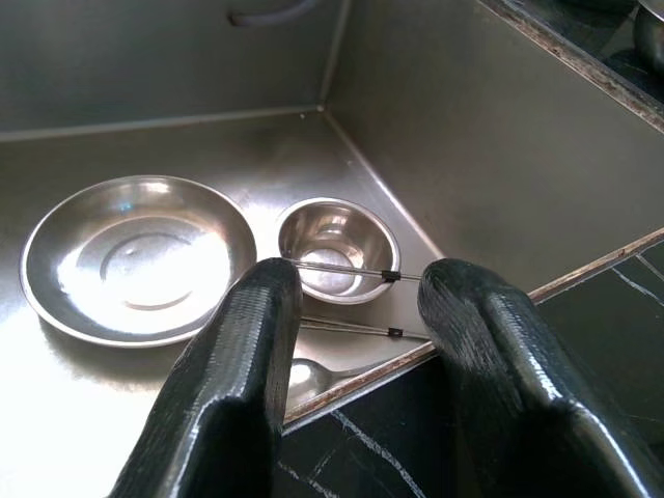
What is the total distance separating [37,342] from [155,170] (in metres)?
0.207

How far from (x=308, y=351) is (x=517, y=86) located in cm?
28.9

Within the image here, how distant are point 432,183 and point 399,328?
0.163 m

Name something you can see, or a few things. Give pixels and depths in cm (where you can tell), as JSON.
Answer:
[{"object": "small steel bowl", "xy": [338, 244], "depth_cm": 44.2}, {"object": "spoon", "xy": [310, 376]}, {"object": "flat steel plate", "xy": [140, 255], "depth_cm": 37.9}]

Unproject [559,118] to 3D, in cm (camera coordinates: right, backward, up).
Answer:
(17.6, -32.7, 10.2)

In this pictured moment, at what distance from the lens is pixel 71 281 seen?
1.107 feet

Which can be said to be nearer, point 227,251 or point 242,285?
point 242,285

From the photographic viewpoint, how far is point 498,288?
7.5 centimetres

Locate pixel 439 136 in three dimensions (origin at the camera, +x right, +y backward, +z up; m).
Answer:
(0.106, -0.429, 0.115)

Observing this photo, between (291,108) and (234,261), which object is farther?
(291,108)

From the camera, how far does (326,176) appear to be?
1.670 ft

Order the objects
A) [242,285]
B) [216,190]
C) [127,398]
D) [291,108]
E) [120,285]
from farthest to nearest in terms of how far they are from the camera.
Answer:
[291,108]
[216,190]
[120,285]
[127,398]
[242,285]

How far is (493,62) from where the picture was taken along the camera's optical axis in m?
0.359

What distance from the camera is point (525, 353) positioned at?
0.062m

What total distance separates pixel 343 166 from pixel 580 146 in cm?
27.4

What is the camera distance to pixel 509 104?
356 millimetres

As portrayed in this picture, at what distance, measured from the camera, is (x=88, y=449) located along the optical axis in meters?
0.281

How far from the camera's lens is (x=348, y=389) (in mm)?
92
